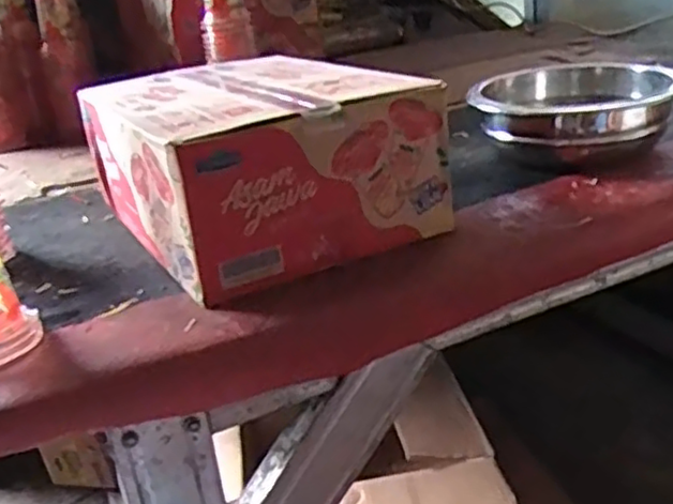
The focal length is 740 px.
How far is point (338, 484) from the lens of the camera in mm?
640

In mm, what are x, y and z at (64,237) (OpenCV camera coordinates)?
(-280, -15, 759)

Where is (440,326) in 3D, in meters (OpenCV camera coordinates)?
(0.084, 0.060, 0.591)

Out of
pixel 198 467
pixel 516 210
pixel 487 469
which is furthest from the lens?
pixel 487 469

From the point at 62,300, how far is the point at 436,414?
58.1cm

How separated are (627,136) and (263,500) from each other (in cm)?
50.2

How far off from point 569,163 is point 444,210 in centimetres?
19.4

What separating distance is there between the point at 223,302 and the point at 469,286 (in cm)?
19.5

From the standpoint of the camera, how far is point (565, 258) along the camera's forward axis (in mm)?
627

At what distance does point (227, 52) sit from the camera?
996mm

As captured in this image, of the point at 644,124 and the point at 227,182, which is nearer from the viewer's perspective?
the point at 227,182

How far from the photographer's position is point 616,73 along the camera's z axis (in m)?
0.81

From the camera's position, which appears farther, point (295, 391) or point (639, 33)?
point (639, 33)

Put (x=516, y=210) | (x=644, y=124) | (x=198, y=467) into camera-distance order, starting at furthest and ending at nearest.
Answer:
(x=644, y=124)
(x=516, y=210)
(x=198, y=467)

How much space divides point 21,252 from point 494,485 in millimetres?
609

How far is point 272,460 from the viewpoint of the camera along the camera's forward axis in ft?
2.03

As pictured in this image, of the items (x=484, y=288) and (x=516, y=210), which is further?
(x=516, y=210)

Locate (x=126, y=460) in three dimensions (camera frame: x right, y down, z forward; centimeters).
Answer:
(-15.6, 15.6, 54.8)

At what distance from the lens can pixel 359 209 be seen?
23.25 inches

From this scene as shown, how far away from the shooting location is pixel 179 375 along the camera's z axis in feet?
1.65

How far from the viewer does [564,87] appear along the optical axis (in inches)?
32.63

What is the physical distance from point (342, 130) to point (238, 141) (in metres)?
0.09

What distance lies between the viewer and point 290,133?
53.7cm
